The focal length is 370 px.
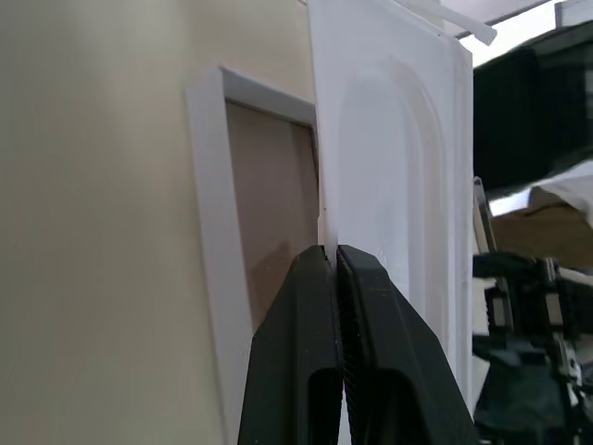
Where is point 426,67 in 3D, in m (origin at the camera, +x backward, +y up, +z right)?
(-0.157, 0.068, 0.055)

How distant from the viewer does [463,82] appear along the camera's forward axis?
18.0 cm

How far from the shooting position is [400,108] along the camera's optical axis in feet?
0.496

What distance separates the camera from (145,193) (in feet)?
0.438

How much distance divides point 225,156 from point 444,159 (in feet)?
0.326

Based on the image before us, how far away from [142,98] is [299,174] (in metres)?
0.098

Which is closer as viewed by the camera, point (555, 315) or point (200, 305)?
point (200, 305)

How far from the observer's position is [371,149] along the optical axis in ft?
0.462

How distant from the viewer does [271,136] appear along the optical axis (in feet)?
0.646

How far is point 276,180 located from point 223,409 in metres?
0.111

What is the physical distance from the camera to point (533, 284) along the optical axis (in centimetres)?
25.0

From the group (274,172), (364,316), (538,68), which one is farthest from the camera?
(538,68)

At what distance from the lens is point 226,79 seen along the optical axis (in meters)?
0.167

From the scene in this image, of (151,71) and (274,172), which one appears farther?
(274,172)

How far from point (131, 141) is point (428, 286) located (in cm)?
13.7

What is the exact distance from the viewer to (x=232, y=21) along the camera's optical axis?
0.188 metres

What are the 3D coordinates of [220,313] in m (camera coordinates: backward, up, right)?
(-0.149, -0.037, -0.032)

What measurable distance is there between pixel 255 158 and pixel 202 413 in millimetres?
116

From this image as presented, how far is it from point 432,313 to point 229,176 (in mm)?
109

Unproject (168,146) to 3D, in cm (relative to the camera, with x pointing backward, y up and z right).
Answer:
(-14.5, 3.1, -5.2)

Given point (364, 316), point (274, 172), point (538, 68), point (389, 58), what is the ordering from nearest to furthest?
point (364, 316) → point (389, 58) → point (274, 172) → point (538, 68)

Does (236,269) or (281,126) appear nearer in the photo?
(236,269)

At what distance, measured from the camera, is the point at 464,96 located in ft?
0.609
